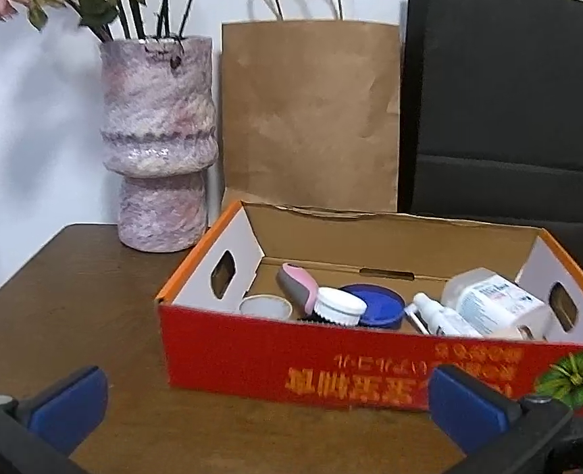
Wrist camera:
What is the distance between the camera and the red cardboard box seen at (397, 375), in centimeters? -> ~30.6 cm
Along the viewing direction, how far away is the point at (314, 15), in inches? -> ~22.0 in
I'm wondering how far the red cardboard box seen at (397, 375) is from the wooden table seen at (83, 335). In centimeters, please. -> ~25.6 cm
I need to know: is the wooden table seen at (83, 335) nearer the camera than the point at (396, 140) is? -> yes
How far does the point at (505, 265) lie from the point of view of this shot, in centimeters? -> ~49.7 cm
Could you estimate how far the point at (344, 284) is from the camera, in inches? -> ~19.6 in
